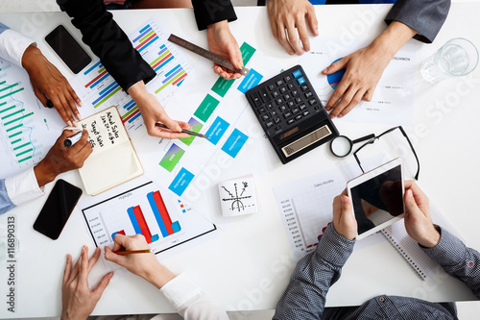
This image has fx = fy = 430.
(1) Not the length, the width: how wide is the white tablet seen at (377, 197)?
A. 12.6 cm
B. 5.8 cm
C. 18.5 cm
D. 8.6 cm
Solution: A
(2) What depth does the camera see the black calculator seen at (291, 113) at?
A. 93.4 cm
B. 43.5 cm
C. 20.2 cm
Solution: A
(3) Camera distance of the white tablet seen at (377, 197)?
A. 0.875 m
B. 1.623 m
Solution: A
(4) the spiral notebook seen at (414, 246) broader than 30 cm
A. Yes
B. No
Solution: B
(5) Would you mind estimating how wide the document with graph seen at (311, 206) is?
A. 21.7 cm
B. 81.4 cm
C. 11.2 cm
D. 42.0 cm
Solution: A
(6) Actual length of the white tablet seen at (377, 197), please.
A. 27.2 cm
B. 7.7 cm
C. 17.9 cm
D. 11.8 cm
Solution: C
